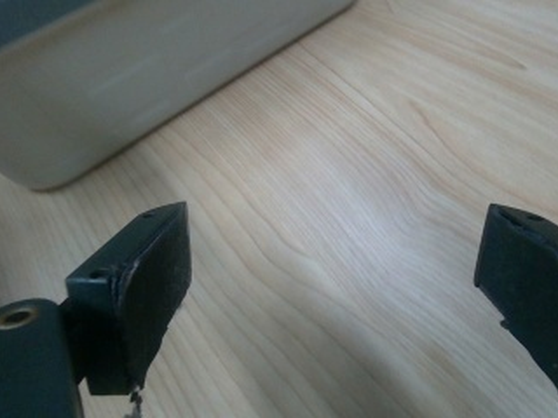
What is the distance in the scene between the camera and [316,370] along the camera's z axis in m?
0.13

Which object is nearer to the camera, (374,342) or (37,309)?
(37,309)

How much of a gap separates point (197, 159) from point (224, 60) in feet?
0.20

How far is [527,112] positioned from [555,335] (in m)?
0.14

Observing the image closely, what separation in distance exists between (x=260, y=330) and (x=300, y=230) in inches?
1.77

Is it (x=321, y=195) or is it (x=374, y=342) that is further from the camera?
(x=321, y=195)

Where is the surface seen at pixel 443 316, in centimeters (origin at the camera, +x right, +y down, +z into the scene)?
(5.9, 3.8, 13.3)

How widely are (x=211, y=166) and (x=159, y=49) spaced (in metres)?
0.06

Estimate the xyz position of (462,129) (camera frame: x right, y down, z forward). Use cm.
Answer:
(8.8, -3.8, 17.8)

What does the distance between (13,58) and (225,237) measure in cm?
11.0

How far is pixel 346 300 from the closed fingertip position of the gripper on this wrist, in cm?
4.4

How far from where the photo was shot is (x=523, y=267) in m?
0.08

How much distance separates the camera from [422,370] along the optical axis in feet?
0.41

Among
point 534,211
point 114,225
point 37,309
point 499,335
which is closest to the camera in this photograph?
point 37,309

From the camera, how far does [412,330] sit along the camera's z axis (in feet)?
0.43

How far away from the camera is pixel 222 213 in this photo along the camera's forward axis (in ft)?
0.59

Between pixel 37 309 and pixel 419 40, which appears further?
pixel 419 40

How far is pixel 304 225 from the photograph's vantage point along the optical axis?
16.6cm

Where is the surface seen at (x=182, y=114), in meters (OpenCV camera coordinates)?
(-0.056, -0.056, 0.224)

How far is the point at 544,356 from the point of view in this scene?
0.234 ft

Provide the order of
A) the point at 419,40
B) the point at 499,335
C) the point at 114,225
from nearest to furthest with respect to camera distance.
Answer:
the point at 499,335 < the point at 114,225 < the point at 419,40

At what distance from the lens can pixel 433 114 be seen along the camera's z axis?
7.36 inches

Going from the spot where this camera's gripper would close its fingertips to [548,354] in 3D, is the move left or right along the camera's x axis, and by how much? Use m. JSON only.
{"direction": "right", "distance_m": 0.038}

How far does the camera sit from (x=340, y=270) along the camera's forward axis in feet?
0.49

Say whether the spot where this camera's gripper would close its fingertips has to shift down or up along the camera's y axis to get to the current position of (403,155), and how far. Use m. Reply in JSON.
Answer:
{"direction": "up", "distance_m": 0.031}

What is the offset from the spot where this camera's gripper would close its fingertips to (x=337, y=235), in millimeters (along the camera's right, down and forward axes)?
(11, 5, 48)

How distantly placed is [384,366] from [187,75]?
6.81 inches
